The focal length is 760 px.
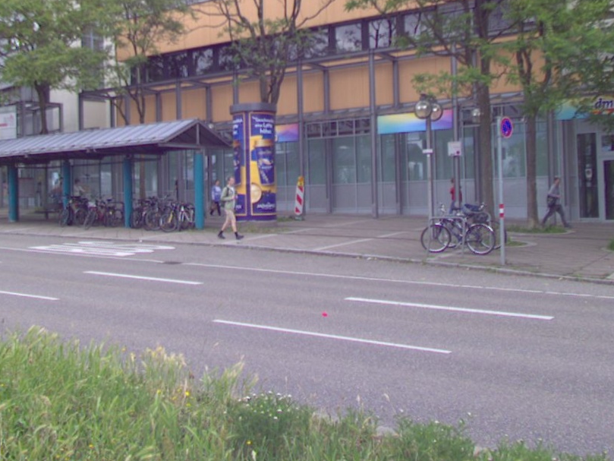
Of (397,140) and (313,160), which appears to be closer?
(397,140)

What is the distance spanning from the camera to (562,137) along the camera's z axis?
2858 cm

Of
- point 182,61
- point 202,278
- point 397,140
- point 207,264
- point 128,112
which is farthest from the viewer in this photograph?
point 182,61

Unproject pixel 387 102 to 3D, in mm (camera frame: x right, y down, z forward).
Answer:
(3386, -5265, 32049)

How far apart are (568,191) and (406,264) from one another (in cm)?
1355

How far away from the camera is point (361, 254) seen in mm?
18365

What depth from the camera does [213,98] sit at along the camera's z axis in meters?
36.8

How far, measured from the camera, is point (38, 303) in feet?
34.4

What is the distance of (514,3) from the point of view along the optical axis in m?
19.6

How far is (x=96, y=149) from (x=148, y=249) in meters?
5.92

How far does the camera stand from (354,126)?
3026 centimetres

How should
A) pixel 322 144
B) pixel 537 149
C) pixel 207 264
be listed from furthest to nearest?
1. pixel 322 144
2. pixel 537 149
3. pixel 207 264

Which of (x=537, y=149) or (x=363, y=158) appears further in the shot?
(x=363, y=158)

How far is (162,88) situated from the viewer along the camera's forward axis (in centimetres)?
3846

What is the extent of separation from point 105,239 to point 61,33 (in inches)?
649

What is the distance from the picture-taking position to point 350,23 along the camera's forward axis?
33.0m

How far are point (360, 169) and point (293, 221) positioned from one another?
16.5 feet

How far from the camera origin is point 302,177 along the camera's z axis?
31408 mm

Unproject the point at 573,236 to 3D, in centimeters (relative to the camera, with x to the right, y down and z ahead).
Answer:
(777, 13, 2288)

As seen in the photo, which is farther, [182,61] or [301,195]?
[182,61]

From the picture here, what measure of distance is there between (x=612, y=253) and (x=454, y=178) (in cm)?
1302

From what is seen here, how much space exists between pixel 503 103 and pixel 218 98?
14.9 meters

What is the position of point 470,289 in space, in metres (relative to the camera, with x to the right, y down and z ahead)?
(2.80, 0.97, 13.38)
